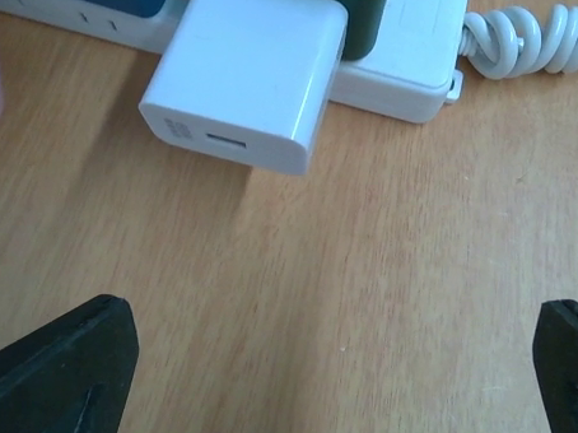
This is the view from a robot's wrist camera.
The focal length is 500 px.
Q: Which lateral direction should the end effector move to line up with the white charger?
[A] left
[B] right
A: A
Q: In the camera frame, which vertical direction should the end effector take to avoid the white charger: down or up?
[A] up
[B] down
A: B
